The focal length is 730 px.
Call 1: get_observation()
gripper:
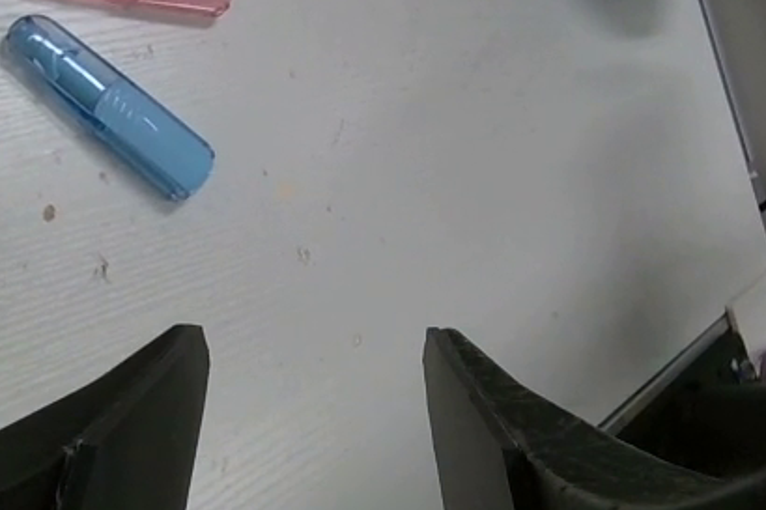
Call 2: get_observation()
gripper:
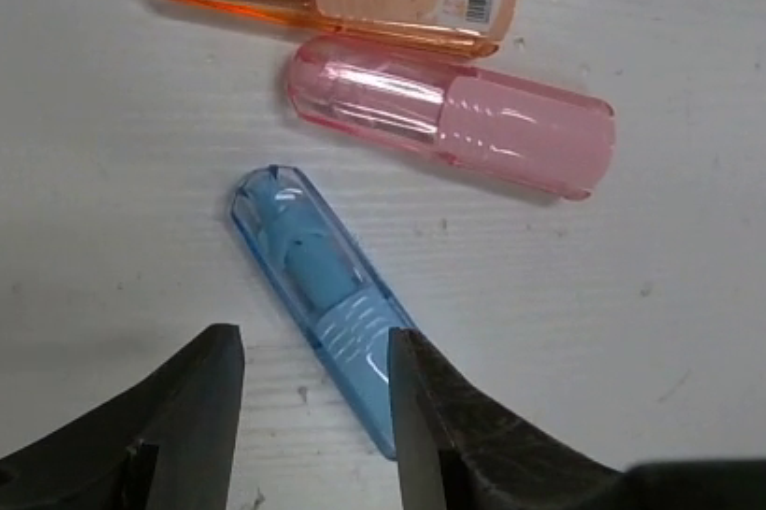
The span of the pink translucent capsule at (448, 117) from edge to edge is 2.3 cm.
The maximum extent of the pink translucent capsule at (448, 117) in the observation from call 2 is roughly 8.5 cm.
